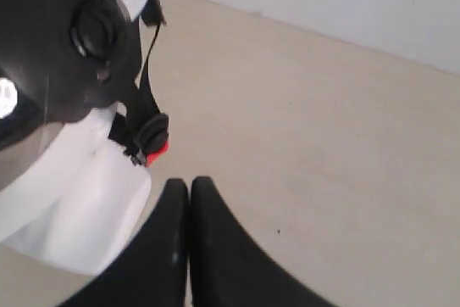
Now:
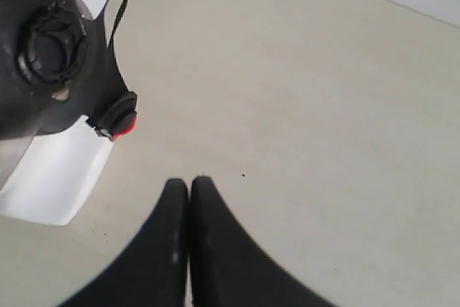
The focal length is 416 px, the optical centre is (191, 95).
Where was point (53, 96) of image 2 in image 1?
[97, 74]
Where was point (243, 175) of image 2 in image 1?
[278, 231]
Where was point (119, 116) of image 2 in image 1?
[153, 134]
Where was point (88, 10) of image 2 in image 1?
[126, 10]
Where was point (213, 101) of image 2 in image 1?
[244, 155]
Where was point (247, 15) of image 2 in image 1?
[274, 78]
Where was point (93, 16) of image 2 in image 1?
[130, 17]
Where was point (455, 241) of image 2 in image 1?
out of view
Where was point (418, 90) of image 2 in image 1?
[454, 142]
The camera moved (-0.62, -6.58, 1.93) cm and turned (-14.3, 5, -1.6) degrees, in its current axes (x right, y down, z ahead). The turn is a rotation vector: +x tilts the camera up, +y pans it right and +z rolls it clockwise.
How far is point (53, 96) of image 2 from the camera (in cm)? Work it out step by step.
Same point in image 1: (97, 74)
Lens distortion: small
With the camera's turn undone = (97, 74) rotated by (14.3, -5, 1.6) degrees = (55, -39)
Shift in y = -39 − 96 = -135 px
Pixels from centre = -39 − 95 = -134 px
Depth = (focal length × move down − pixels from centre × move ahead) / shift = (416 × (-6.58) − (-134) × 1.93) / (-135) = (-2737.28 − (-258.62)) / (-135) = -2478.66 / (-135) = 18.4 cm
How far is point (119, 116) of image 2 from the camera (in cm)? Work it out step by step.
Same point in image 1: (153, 134)
Lens distortion: small
With the camera's turn undone = (153, 134) rotated by (14.3, -5, 1.6) degrees = (116, 28)
Shift in y = 28 − 116 = -88 px
Pixels from centre = 28 − 95 = -67 px
Depth = (focal length × move down − pixels from centre × move ahead) / shift = (416 × (-6.58) − (-67) × 1.93) / (-88) = (-2737.28 − (-129.31)) / (-88) = -2607.97 / (-88) = 29.6 cm
